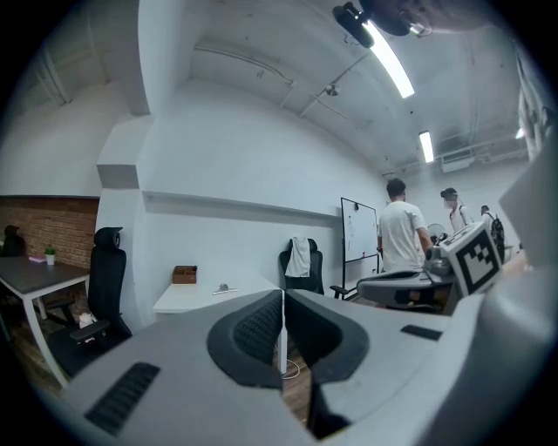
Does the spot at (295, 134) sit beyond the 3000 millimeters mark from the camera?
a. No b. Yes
a
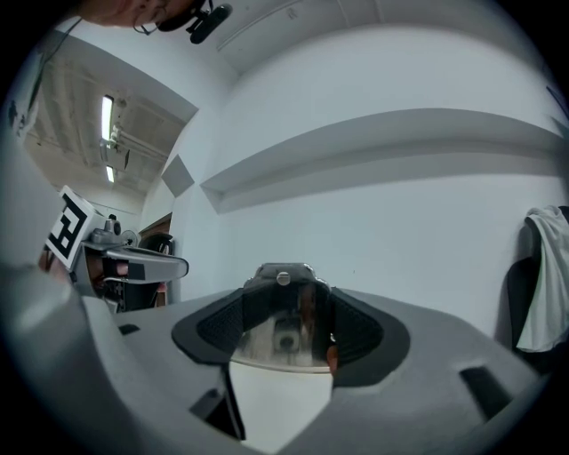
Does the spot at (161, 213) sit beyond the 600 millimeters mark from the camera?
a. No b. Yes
b
